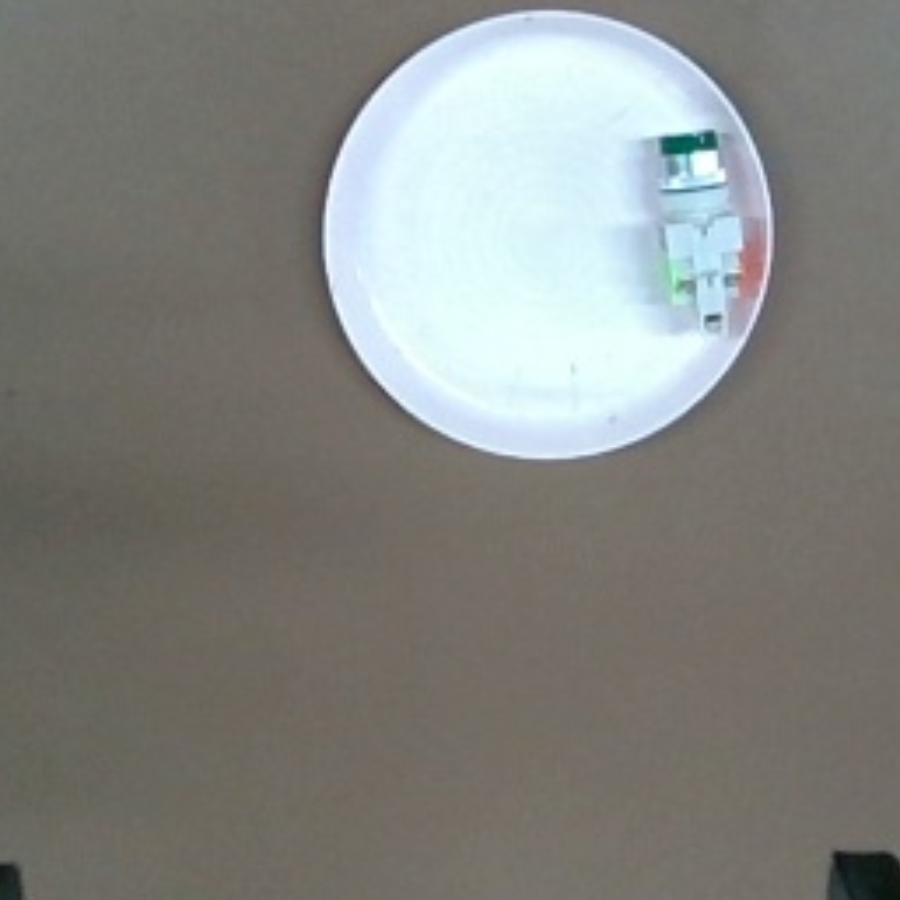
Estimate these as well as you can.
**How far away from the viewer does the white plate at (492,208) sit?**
57.0 centimeters.

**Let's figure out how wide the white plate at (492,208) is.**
18.7 centimeters.

